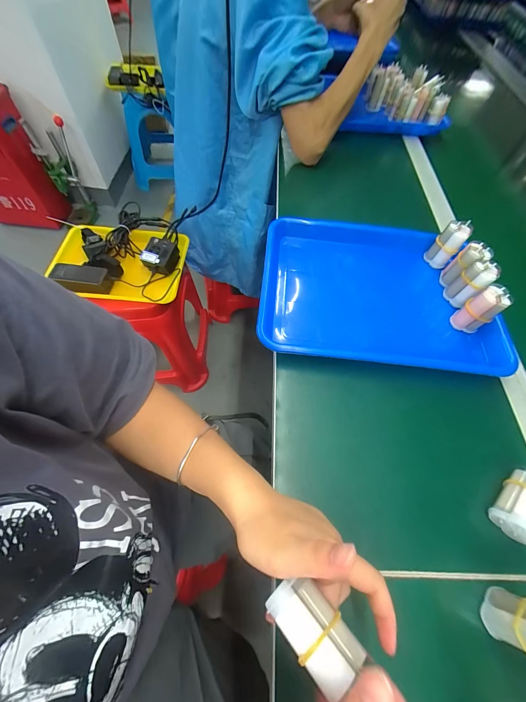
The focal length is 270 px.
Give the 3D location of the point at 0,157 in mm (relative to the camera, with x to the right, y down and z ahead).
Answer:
(-958, -706, 1001)

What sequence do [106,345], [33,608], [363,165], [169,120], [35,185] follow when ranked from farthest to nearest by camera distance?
[169,120] > [35,185] > [363,165] > [106,345] > [33,608]

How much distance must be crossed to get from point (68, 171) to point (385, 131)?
1.18m

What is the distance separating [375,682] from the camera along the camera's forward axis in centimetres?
13.9

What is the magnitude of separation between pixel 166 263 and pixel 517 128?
1.87 m

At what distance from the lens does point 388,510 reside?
282 mm

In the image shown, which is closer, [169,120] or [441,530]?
[441,530]

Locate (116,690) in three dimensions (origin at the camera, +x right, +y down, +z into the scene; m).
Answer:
(-0.114, 0.265, 0.214)

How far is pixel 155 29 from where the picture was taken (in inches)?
33.08

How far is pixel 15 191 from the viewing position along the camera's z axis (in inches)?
43.05

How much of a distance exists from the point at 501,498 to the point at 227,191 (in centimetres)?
80.1

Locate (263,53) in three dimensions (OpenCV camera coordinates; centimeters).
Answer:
(0.0, -51.2, 47.2)

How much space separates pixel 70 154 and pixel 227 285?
832mm

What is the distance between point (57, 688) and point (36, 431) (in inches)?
6.41

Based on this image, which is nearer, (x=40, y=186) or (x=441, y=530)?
(x=441, y=530)

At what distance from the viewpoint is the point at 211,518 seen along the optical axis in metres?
0.41

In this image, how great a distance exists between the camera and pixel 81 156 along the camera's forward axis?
114.1 centimetres

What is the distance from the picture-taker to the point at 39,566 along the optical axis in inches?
6.45

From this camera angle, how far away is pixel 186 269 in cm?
93.1

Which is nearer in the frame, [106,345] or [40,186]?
[106,345]

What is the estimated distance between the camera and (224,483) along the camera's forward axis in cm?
23.9

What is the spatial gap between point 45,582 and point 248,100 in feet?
2.57

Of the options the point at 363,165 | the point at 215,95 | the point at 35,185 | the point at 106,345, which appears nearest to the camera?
the point at 106,345
